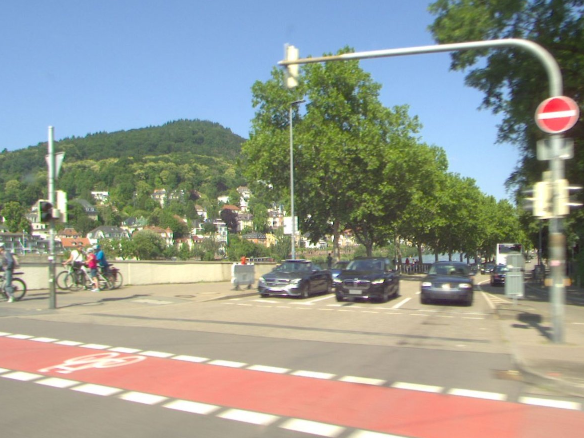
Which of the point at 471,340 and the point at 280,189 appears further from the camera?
the point at 280,189

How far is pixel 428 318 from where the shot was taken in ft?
41.0

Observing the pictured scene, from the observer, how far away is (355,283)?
16.3 metres

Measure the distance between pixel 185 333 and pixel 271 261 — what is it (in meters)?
22.1

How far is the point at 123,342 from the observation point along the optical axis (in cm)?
882

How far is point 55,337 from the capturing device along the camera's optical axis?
364 inches

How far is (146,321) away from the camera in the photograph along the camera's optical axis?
1147cm

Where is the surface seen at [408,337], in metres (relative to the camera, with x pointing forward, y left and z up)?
(9.23, -2.26, -2.19)

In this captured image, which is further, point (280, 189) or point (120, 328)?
point (280, 189)

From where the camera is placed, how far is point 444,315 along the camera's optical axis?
43.0 ft

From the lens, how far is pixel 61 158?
14.3 meters

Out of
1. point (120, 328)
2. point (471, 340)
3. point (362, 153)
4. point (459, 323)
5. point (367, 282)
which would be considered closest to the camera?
point (471, 340)

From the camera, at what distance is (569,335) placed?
31.4ft

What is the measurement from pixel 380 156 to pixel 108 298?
2414 cm

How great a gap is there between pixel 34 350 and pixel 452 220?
1993 inches

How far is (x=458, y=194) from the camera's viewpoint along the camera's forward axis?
52.2 metres

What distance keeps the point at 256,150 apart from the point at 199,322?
83.0ft

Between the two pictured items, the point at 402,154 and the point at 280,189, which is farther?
the point at 280,189

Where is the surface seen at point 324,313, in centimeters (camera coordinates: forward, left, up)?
(1319, -90, -247)

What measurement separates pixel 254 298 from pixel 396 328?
839 cm

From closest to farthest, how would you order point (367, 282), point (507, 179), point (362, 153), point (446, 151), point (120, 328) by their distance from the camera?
point (120, 328)
point (367, 282)
point (507, 179)
point (362, 153)
point (446, 151)

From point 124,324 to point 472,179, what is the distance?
5690cm

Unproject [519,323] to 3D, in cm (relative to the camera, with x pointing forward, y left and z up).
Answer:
(1153, -561, -245)
